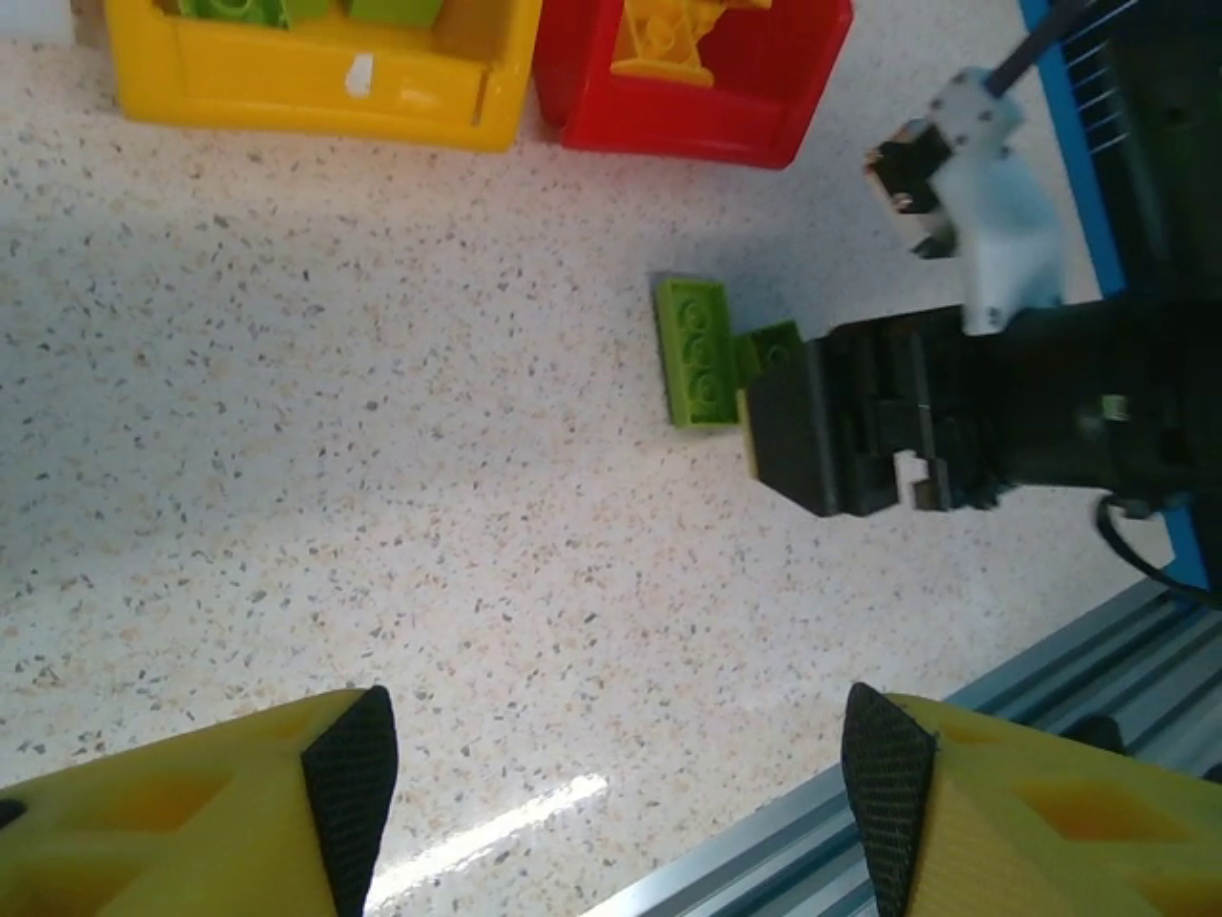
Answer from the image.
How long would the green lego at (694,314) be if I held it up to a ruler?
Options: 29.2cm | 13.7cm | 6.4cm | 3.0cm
6.4cm
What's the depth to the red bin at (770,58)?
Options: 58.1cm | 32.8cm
32.8cm
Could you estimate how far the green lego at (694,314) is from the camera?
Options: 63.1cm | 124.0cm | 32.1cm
32.1cm
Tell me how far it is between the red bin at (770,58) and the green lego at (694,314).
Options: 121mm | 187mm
121mm
